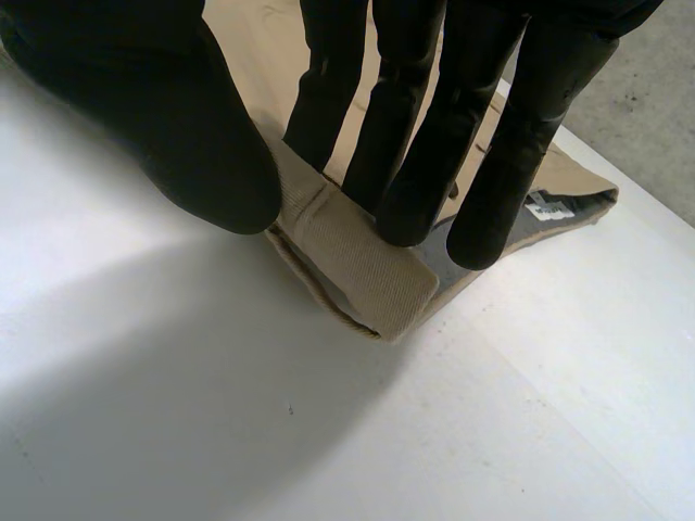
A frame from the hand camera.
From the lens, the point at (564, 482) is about 16.2 cm away.
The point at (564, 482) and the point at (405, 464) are 7.0 cm apart.
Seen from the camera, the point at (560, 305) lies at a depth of 23.6 cm.
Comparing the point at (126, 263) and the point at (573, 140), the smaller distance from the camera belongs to the point at (126, 263).
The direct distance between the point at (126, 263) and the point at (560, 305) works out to 21.6 cm.
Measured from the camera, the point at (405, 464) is 14.0 cm away.
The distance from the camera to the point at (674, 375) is 24.1 cm.
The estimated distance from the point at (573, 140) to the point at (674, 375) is 46.2 cm.
